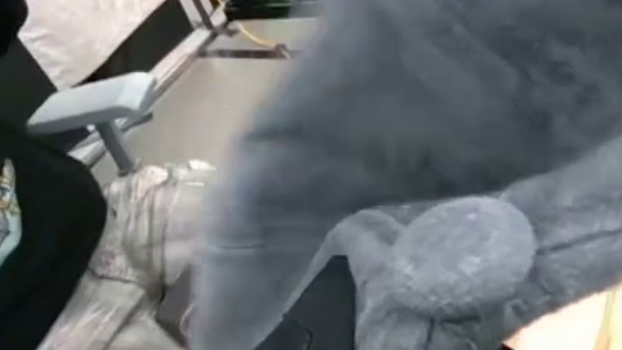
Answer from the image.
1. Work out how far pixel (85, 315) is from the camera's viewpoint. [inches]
23.8
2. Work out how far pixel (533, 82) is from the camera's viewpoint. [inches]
4.3
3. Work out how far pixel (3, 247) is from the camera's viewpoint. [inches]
22.2
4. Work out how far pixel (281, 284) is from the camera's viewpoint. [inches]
4.9
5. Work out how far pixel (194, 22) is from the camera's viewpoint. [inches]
105.8
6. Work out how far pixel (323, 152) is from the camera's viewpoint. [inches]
4.7
